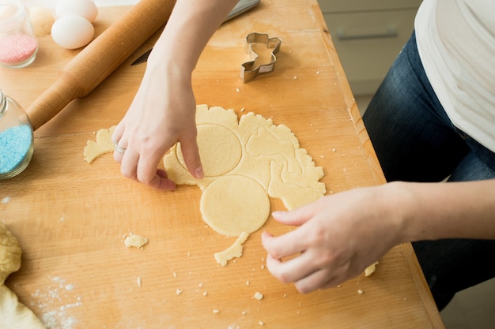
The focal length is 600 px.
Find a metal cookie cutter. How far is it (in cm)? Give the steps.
Position in the image: (262, 68)
Opposite edges: (247, 81), (268, 35)
Size in the image = √((268 − 247)² + (81 − 35)²) = 51 px
Real size ≈ 6.6 cm
Distance = focal length × real size / size in the image = 600 × 6.6 / 51 = 77.6 cm
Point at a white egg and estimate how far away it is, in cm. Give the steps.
Position in the image: (72, 31)
Opposite edges: (51, 31), (94, 32)
Size in the image = √((94 − 51)² + (32 − 31)²) = 43 px
Real size ≈ 5.4 cm
Distance = focal length × real size / size in the image = 600 × 5.4 / 43 = 75.3 cm
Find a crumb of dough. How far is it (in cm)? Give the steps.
Position in the image: (100, 144)
Opposite edges: (85, 160), (115, 126)
Size in the image = √((115 − 85)² + (160 − 126)²) = 45 px
Real size ≈ 5.4 cm
Distance = focal length × real size / size in the image = 600 × 5.4 / 45 = 72.0 cm
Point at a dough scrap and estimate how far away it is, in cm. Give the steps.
Position in the image: (247, 163)
Opposite edges: (171, 151), (325, 188)
Size in the image = √((325 − 171)² + (188 − 151)²) = 158 px
Real size ≈ 19.4 cm
Distance = focal length × real size / size in the image = 600 × 19.4 / 158 = 73.7 cm
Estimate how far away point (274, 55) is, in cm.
81.7
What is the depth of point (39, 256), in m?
0.658
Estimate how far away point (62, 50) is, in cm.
78.8
